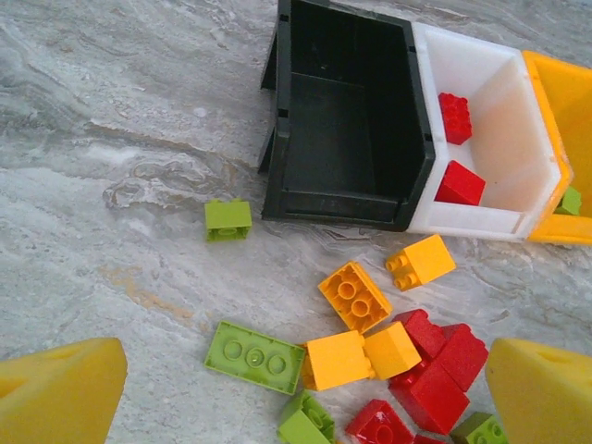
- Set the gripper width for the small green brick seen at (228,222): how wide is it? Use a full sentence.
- The width across the small green brick seen at (228,222) works out to 3 centimeters.
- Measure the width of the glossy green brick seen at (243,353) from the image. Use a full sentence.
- Edge to edge, the glossy green brick seen at (243,353) spans 3 centimeters.
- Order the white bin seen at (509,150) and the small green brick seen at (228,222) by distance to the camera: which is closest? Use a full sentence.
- The white bin seen at (509,150) and the small green brick seen at (228,222) differ in depth, and the closer of them is the small green brick.
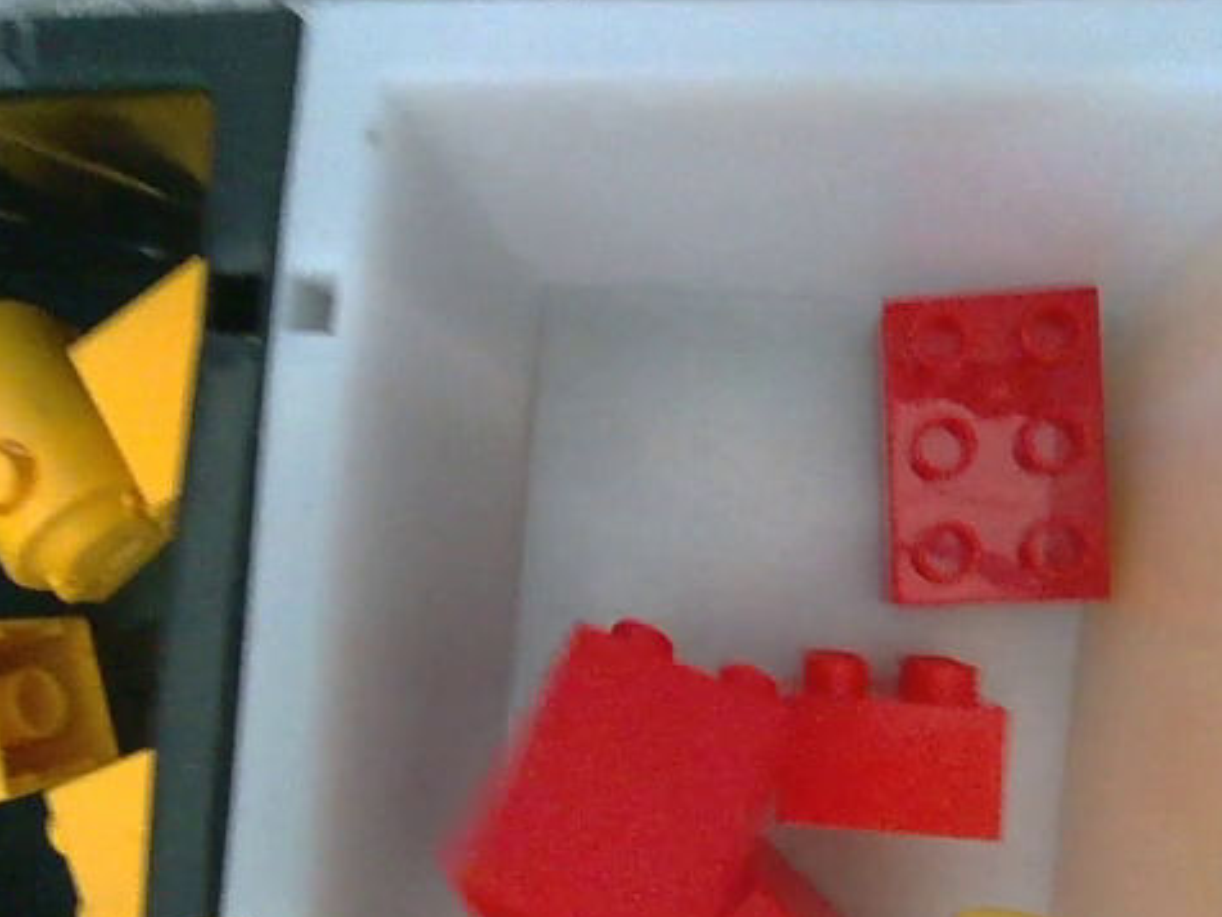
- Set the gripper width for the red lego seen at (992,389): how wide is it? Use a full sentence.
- The width across the red lego seen at (992,389) works out to 3 centimeters.
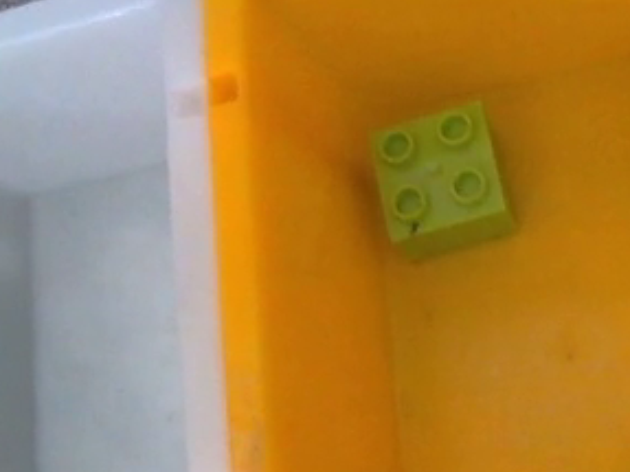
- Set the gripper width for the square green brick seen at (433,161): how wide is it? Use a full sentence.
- The width across the square green brick seen at (433,161) works out to 3 centimeters.
